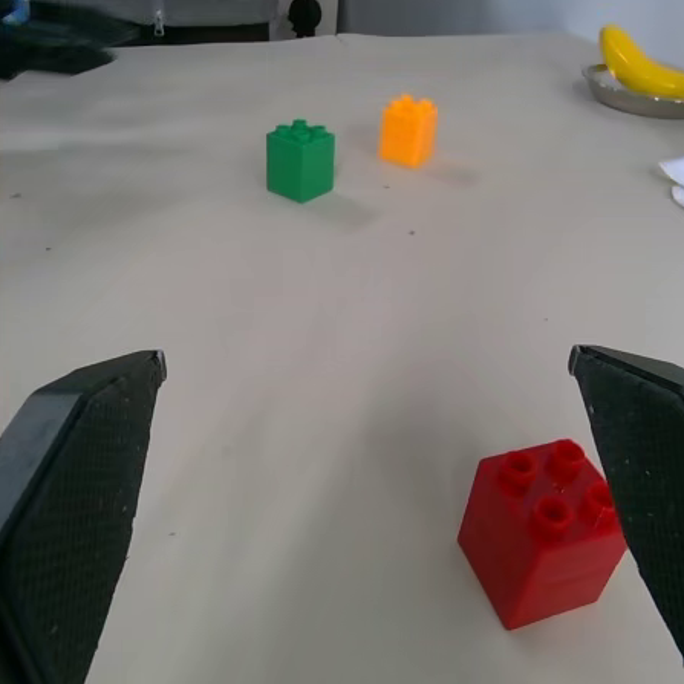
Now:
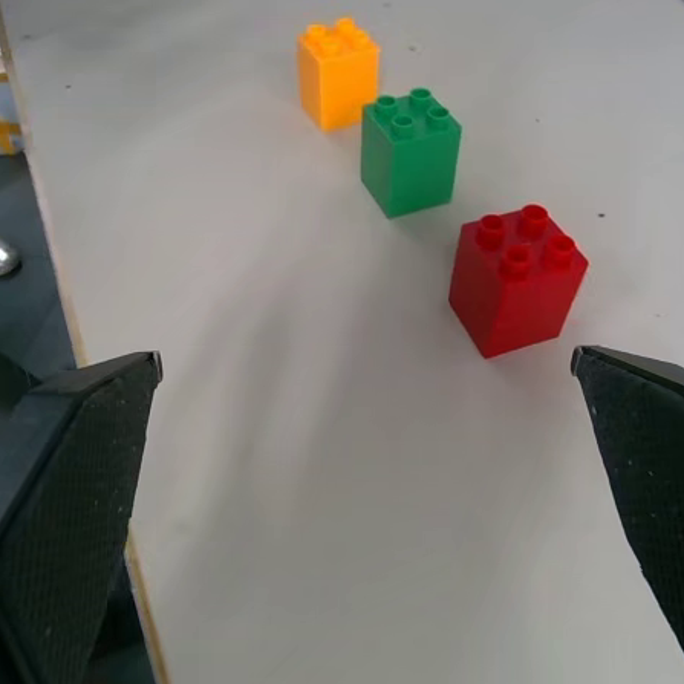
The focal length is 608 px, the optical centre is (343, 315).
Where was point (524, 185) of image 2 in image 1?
[537, 394]
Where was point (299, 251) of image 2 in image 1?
[280, 464]
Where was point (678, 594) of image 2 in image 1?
on the gripper
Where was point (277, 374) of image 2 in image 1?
[241, 640]
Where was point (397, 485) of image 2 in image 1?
out of view
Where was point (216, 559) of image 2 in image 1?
out of view
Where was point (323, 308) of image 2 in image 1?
[305, 544]
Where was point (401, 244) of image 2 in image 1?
[401, 460]
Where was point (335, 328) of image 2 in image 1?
[319, 573]
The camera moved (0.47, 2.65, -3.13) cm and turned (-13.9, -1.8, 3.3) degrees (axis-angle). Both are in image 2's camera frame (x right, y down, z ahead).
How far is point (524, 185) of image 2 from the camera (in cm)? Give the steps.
In image 1: (537, 394)
Lens distortion: small
Without the rotation = (537, 394) rotated by (13.9, 1.8, -3.3) degrees = (558, 234)
Shift in y = 234 - 185 = 49 px
Pixels from centre = 234 - 315 = -81 px
Depth = (focal length * move down - pixels from centre * move ahead) / shift = (608 * 2.65 - (-81) * (-3.13)) / 49 = (1611.2 - 253.53) / 49 = 1357.67 / 49 = 27.7 cm
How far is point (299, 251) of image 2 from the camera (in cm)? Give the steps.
In image 1: (280, 464)
Lens distortion: small
Without the rotation = (280, 464) rotated by (13.9, 1.8, -3.3) degrees = (305, 316)
Shift in y = 316 - 251 = 65 px
Pixels from centre = 316 - 315 = 1 px
Depth = (focal length * move down - pixels from centre * move ahead) / shift = (608 * 2.65 - 1 * (-3.13)) / 65 = (1611.2 - (-3.13)) / 65 = 1614.33 / 65 = 24.8 cm
